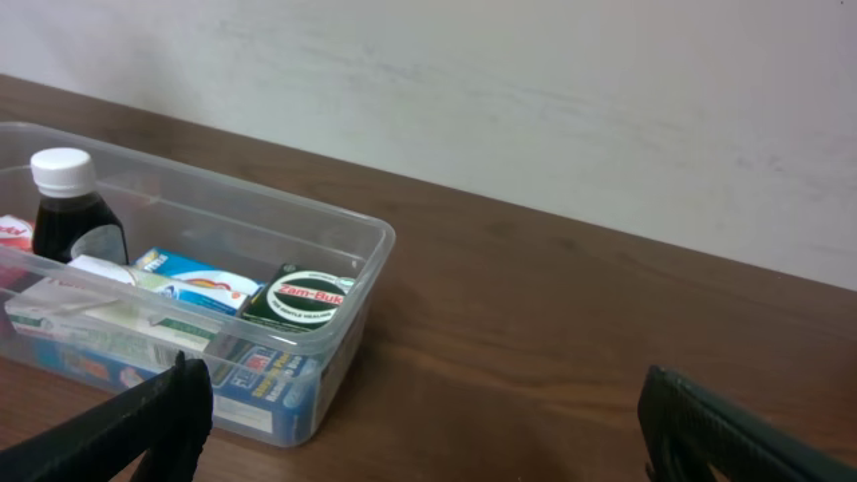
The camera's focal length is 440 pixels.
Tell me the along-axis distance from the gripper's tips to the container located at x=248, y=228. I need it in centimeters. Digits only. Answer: 24.1
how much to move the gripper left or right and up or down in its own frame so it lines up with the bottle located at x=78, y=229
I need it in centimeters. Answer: left 23.6, then down 4.4
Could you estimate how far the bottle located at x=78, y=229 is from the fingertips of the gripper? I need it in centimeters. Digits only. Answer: 30.9
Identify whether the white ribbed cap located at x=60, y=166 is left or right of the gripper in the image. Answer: left
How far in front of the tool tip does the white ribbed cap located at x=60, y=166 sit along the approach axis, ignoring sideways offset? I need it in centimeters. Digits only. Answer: 19.0
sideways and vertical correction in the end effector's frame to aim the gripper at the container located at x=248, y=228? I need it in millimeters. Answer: left 140, then down 63
